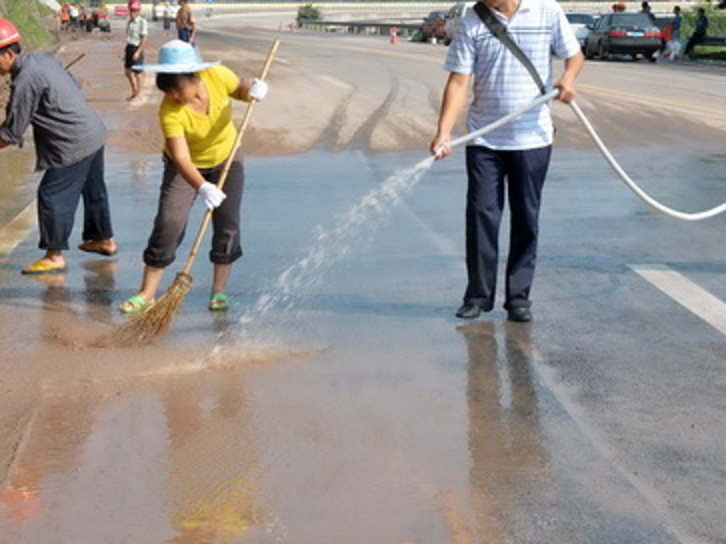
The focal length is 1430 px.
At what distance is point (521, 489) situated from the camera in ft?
15.7

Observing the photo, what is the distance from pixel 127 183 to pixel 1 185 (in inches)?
46.3

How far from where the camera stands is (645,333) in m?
6.96

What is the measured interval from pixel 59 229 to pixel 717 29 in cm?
6746

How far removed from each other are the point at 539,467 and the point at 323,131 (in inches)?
500

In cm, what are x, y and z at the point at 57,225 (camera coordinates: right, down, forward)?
(-187, -29, 874)

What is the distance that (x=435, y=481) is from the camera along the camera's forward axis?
15.9 ft

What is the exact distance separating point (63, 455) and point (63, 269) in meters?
3.82

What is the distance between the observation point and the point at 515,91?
7.20m

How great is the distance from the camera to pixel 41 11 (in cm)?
4708

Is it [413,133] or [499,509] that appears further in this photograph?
[413,133]

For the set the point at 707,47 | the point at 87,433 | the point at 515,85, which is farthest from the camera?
the point at 707,47

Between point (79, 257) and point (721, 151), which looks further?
point (721, 151)

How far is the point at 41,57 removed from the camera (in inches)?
353

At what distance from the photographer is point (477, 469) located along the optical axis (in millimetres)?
4992

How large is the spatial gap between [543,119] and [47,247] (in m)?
3.26

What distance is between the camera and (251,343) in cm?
690

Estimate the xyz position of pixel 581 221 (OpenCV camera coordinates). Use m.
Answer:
(1.58, -0.37, 10.41)

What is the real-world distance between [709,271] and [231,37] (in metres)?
56.4

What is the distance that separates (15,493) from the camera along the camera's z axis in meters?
4.75

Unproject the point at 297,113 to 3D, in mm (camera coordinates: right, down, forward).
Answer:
(-903, -2174, 19538)

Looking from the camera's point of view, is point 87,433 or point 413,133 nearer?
point 87,433

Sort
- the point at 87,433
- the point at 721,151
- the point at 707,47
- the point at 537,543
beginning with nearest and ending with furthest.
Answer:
the point at 537,543 → the point at 87,433 → the point at 721,151 → the point at 707,47
